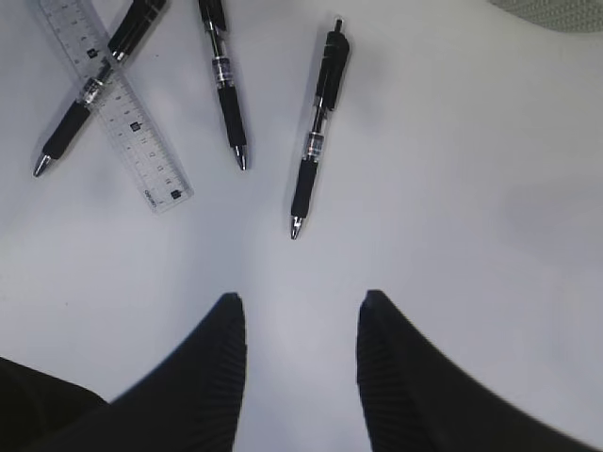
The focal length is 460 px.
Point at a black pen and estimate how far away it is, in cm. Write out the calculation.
Location: (335, 56)
Opposite edges: (291, 233), (341, 31)
Size in the image = sqrt((341 - 291)^2 + (233 - 31)^2) = 208 px
Real size ≈ 13.6 cm
Depth = focal length * real size / size in the image = 460 * 13.6 / 208 = 30.1 cm
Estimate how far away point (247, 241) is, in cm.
31.5
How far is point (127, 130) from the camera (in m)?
0.300
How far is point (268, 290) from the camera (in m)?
0.319
